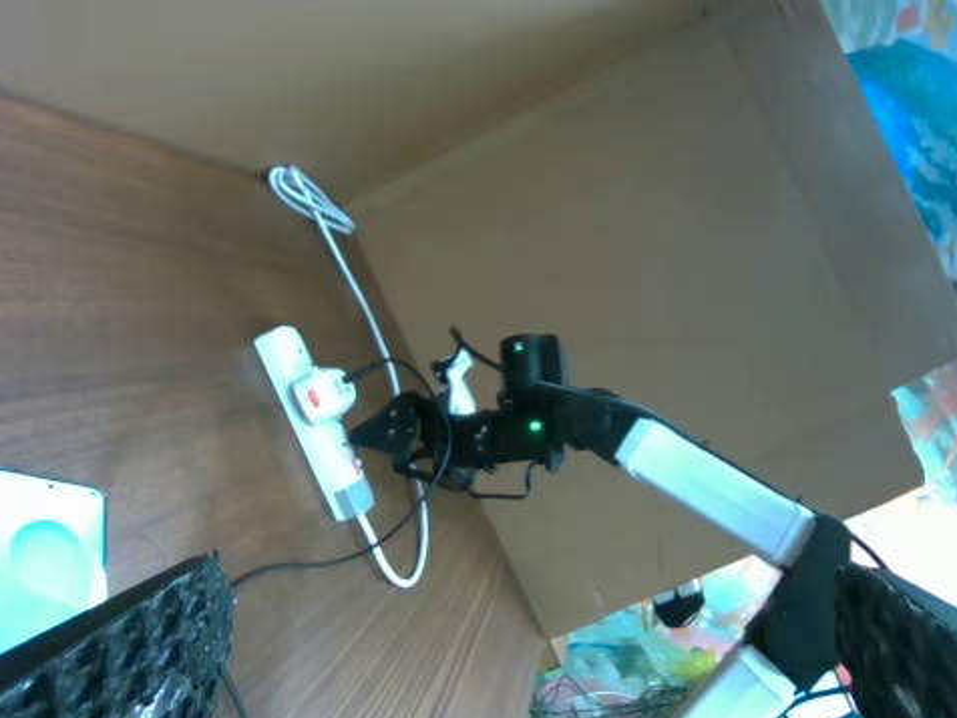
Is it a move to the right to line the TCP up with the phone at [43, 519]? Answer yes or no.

No

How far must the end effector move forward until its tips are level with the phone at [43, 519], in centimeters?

21.0

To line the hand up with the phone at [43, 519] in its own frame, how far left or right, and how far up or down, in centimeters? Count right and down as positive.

-27.8, 16.2

